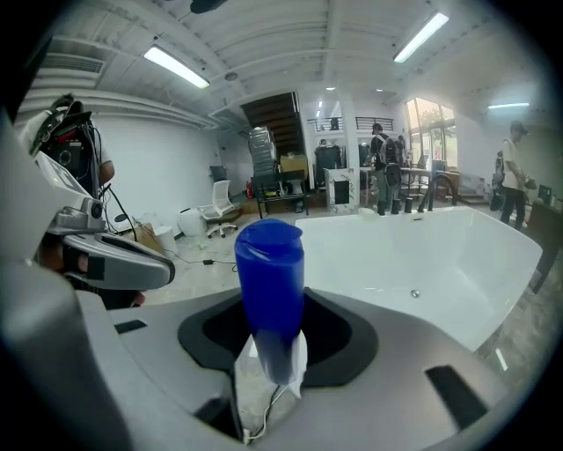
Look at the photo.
- The spot at column 296, row 192 — depth?
a: 3.05 m
b: 0.93 m
c: 1.68 m
- a
- distance camera the spot at column 288, row 211
a: 5.44 m
b: 10.03 m
c: 2.95 m
d: 1.60 m
- c
- In terms of depth, which comes first from the camera: the spot at column 190, row 211 or the spot at column 215, row 158?
a: the spot at column 190, row 211
b: the spot at column 215, row 158
- a
